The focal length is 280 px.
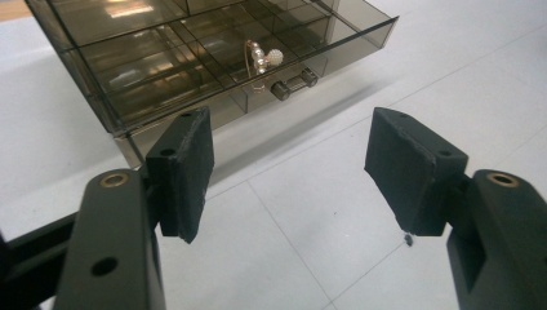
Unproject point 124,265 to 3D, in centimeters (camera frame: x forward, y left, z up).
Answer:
(5.1, 2.7, -2.0)

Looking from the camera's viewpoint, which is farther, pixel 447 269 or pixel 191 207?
pixel 447 269

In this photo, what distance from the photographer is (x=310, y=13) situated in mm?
256

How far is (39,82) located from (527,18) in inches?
22.32

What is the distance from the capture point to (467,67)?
0.967ft

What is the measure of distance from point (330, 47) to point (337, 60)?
0.065 feet

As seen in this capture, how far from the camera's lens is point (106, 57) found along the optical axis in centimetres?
17.4

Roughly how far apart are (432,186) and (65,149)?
0.232 m

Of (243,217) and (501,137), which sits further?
(501,137)

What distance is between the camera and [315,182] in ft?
0.653

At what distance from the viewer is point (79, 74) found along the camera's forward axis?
0.170 meters

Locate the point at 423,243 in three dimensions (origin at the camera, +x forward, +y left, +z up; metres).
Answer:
(0.178, -0.096, -0.056)

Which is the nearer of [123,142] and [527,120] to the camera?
[123,142]

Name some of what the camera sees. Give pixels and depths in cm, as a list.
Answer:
- drawer knob [294,84]: 18.9 cm
- pearl earring [263,58]: 21.2 cm

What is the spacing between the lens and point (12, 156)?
19.5cm

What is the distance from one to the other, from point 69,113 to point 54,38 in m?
0.090

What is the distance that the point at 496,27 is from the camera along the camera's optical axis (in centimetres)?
35.0

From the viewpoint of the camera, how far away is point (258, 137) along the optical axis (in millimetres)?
220
